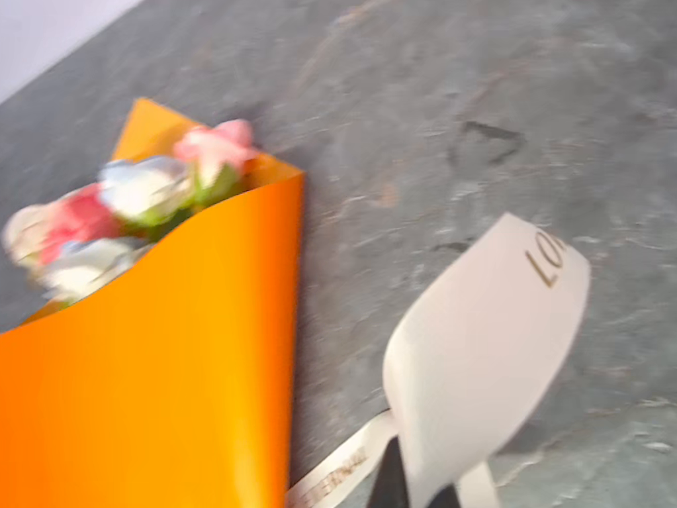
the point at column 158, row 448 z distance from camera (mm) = 336
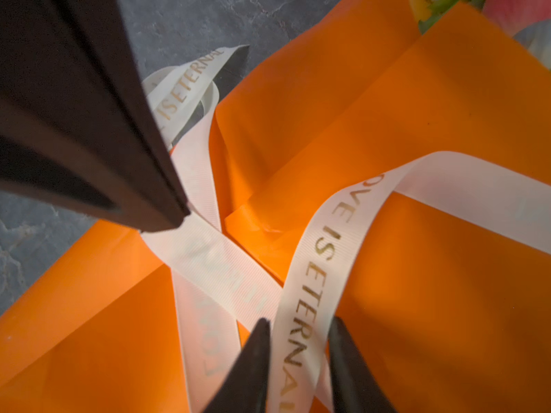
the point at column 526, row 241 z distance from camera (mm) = 84
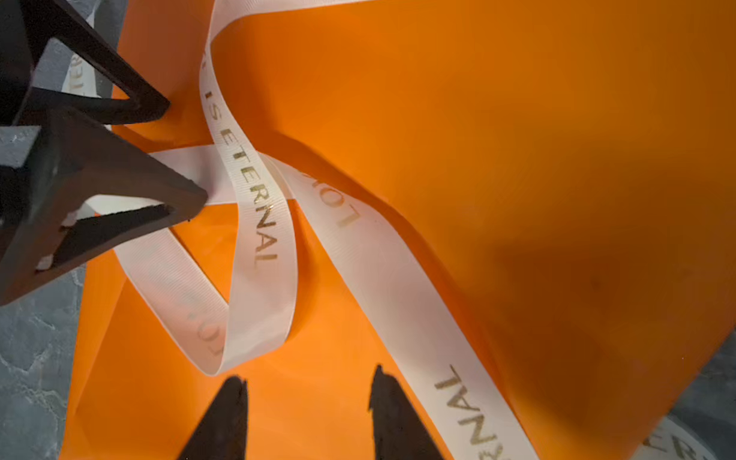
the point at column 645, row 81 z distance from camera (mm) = 122
